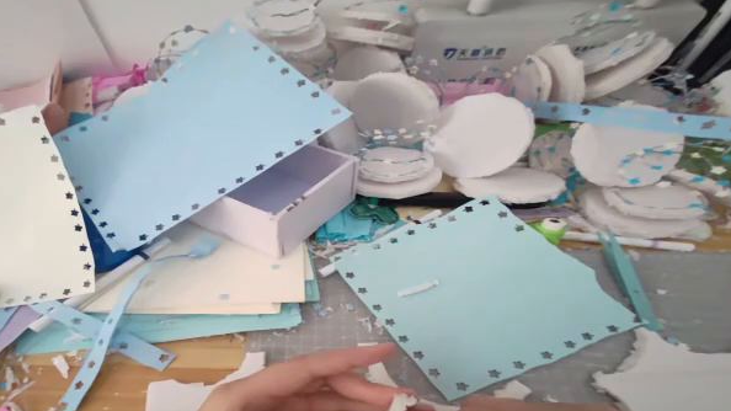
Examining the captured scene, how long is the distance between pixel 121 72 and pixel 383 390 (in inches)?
18.96

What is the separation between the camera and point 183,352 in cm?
23.8

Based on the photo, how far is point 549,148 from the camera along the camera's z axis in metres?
0.398

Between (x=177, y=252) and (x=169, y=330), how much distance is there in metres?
0.083

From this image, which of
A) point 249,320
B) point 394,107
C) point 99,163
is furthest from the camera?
point 394,107

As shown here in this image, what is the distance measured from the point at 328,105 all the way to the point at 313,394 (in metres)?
0.243

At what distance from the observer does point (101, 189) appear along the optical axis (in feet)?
0.921

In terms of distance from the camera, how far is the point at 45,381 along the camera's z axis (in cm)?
20.6

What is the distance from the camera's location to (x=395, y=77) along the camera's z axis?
35.4 cm

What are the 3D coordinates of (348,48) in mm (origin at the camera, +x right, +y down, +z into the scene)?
(-21, -185, 415)

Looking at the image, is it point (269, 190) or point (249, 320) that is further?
point (269, 190)

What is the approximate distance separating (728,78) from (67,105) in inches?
22.18

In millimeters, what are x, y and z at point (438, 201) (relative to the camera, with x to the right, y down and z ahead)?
(60, -1, 368)

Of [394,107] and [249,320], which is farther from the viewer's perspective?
[394,107]

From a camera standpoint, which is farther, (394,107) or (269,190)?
(394,107)

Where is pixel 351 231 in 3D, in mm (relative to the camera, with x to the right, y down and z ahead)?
(-13, 29, 337)

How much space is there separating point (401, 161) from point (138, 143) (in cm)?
20.5

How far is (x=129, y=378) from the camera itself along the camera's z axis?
218 millimetres

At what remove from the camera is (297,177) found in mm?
339

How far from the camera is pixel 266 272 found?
0.283m

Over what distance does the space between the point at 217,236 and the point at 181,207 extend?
0.172ft

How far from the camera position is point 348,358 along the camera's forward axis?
17.0cm

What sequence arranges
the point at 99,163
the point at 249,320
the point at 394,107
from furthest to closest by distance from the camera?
the point at 394,107, the point at 99,163, the point at 249,320
